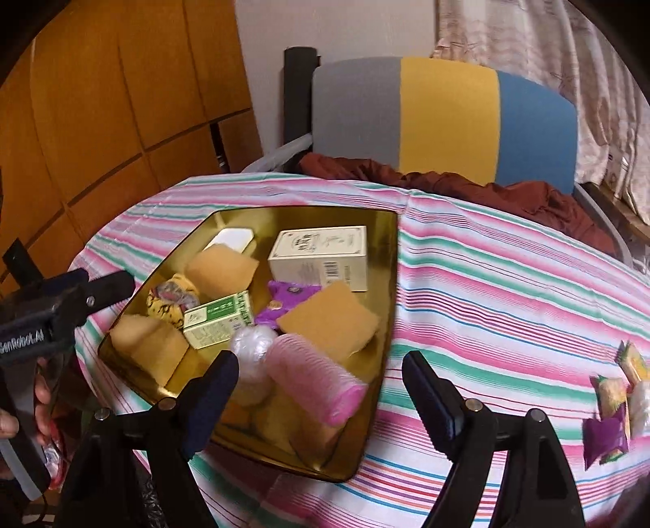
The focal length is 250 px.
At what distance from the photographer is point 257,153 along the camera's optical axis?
1340 mm

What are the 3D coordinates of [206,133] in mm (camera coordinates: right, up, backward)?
(-544, 727, -962)

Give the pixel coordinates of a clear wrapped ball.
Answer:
(252,345)

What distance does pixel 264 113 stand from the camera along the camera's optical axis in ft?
3.93

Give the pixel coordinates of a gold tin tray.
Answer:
[388,276]

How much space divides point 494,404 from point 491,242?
247 mm

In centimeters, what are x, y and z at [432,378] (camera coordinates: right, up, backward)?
(4.4, -3.7, -8.6)

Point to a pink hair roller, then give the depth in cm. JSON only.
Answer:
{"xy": [325, 386], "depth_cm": 13.4}

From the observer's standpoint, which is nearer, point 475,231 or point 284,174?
point 475,231

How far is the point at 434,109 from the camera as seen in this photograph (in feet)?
2.18

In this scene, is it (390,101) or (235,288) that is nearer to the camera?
(235,288)

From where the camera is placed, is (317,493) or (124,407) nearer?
(317,493)

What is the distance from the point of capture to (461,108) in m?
0.61

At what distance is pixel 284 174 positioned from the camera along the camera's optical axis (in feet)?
1.77

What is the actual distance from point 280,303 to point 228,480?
16.5 centimetres

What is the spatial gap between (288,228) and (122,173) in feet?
2.71

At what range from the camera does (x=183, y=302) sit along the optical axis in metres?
0.24

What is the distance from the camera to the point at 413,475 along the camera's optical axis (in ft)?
0.42

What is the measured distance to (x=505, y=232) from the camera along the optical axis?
1.045 ft

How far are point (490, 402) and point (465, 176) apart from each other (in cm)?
86.5
